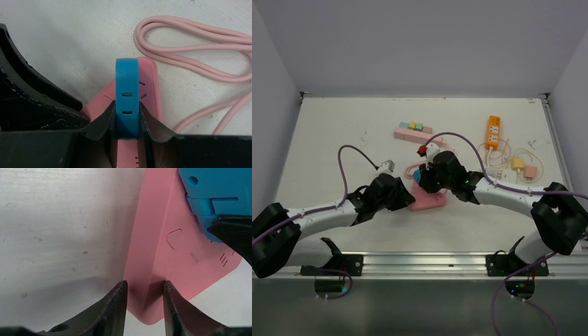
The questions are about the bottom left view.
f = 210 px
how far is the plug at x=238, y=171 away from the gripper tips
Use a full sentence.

The gap between the jaw tips and the plug at x=238, y=171 is about 9.3 centimetres.

